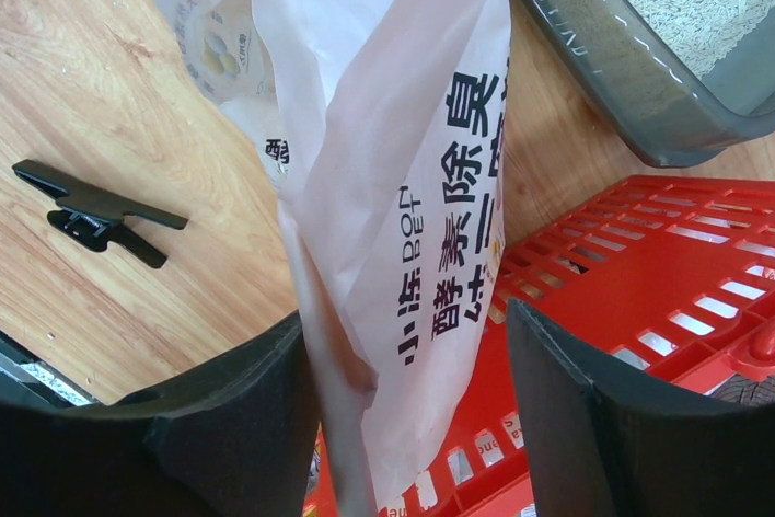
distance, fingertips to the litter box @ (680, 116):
248 mm
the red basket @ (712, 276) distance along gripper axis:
59 mm
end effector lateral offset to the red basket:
151 mm to the right
